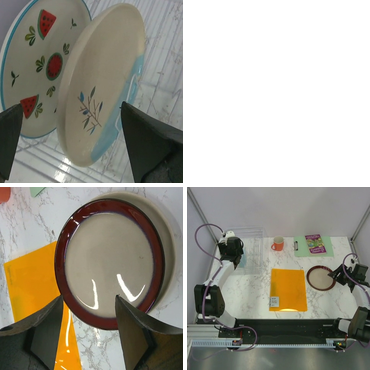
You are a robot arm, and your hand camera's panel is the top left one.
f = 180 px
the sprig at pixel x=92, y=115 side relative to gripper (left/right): right
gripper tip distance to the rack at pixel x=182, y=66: 280 mm
